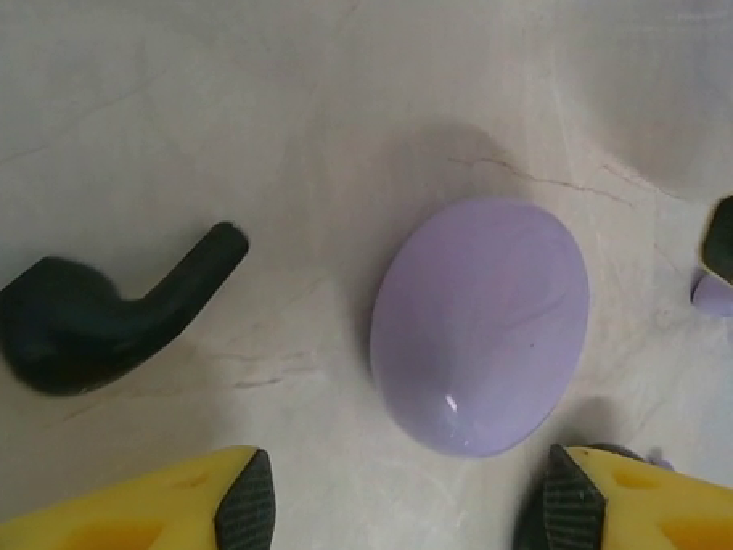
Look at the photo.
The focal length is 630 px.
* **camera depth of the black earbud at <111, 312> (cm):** 7.7
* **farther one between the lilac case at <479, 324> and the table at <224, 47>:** lilac case
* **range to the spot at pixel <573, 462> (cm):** 8.2
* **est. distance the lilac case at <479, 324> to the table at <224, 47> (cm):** 6.0
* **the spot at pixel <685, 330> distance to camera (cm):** 20.5
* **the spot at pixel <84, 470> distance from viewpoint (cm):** 9.0
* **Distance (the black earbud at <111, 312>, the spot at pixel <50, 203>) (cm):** 1.6
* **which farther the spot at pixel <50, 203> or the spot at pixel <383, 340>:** spot at pixel <383, 340>
